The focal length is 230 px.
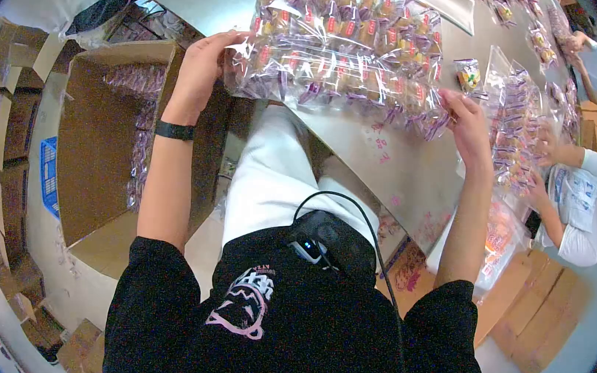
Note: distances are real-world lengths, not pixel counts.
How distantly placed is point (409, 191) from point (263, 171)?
29.7 centimetres

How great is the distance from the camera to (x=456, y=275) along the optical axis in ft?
0.96

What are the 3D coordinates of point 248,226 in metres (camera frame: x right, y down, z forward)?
(-0.101, 0.080, 0.447)

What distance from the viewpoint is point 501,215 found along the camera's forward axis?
0.42 meters

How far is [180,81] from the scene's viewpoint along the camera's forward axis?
239 millimetres

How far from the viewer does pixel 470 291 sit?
26.7 cm

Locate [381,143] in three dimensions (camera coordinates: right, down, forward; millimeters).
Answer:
(150, -78, 385)

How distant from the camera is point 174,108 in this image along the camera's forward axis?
9.56 inches

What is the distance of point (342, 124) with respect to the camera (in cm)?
37.8

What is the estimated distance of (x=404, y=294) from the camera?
86.7 centimetres

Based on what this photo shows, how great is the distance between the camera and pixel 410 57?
0.965 feet

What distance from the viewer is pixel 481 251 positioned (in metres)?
0.27

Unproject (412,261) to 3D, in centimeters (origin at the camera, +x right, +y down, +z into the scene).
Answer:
(55.3, 36.2, 96.2)
